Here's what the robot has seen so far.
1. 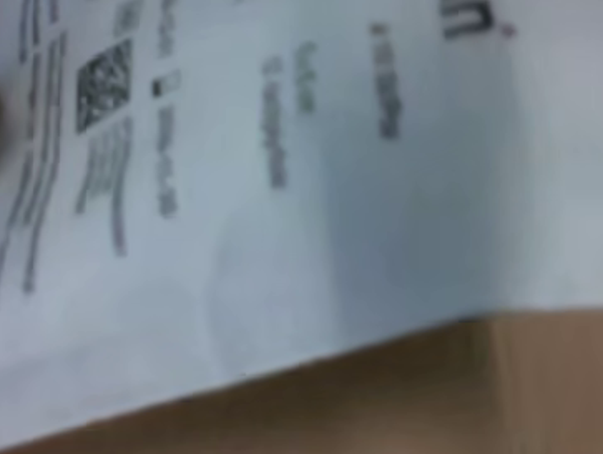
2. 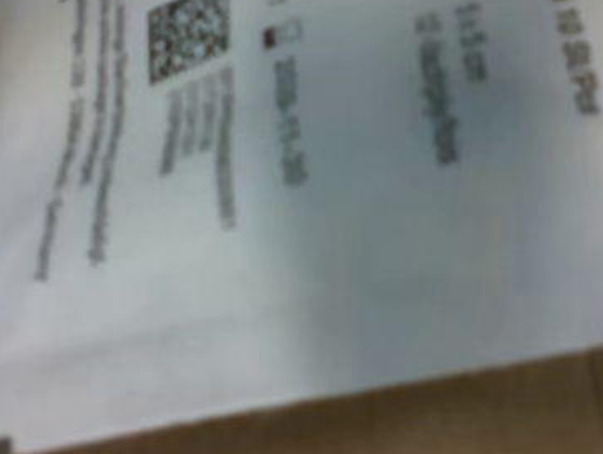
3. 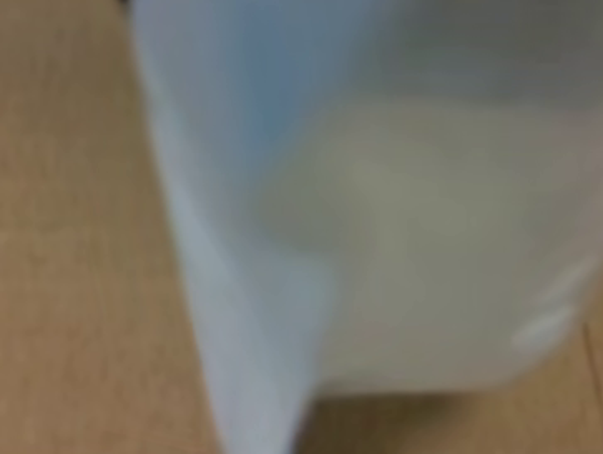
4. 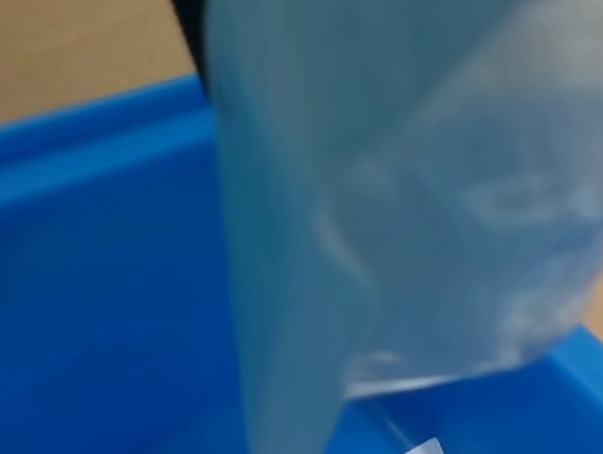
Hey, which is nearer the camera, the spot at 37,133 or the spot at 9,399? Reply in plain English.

That would be the spot at 37,133.

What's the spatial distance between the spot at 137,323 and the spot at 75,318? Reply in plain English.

About 1.9 centimeters, straight-line.

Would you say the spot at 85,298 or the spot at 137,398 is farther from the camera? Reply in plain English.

That would be the spot at 137,398.

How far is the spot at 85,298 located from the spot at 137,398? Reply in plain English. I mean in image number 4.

Estimated: 5.3 centimeters.

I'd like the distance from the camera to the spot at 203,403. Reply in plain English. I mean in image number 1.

The depth is 11.6 centimeters.

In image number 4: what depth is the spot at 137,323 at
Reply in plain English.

Around 24.2 centimeters.

